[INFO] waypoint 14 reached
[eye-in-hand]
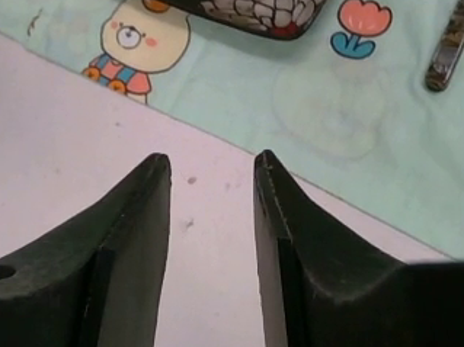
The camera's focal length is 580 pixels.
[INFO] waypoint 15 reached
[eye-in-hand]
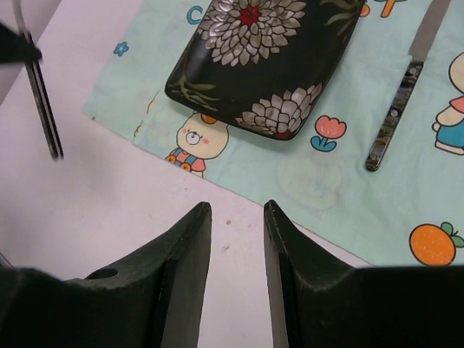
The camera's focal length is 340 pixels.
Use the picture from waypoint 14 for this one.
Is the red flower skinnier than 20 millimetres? No
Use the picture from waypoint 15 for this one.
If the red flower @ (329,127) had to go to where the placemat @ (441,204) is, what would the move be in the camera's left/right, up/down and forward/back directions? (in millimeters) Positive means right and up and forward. (80, -71, -61)
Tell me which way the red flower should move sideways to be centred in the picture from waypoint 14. left
